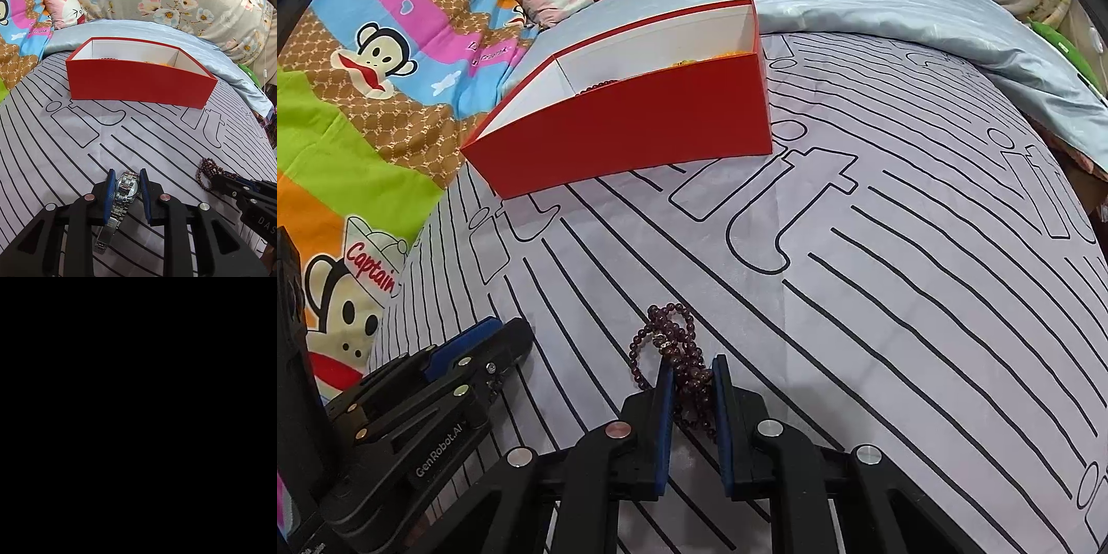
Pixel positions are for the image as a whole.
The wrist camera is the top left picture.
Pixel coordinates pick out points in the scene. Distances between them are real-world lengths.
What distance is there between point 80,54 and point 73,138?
15.6cm

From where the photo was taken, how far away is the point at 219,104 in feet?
0.83

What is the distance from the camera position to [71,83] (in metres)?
0.15

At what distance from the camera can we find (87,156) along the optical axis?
0.431 ft

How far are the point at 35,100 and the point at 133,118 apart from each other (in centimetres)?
17.1

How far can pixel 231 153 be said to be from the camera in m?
0.17

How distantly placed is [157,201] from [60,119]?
0.15 meters

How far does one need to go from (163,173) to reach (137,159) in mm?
33

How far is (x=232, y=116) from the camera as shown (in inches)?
9.29

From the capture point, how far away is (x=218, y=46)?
831 millimetres

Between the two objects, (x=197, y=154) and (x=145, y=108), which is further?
(x=145, y=108)

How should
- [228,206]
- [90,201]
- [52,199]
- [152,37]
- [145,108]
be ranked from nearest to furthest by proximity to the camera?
[90,201] < [52,199] < [228,206] < [145,108] < [152,37]

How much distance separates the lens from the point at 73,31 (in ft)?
1.30

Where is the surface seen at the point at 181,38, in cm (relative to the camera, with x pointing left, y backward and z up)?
(-30.3, -65.8, 66.3)

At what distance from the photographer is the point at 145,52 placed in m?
0.28

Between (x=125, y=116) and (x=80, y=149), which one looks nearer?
(x=80, y=149)

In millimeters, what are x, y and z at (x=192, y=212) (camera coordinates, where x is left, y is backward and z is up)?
(-35, -69, -47)
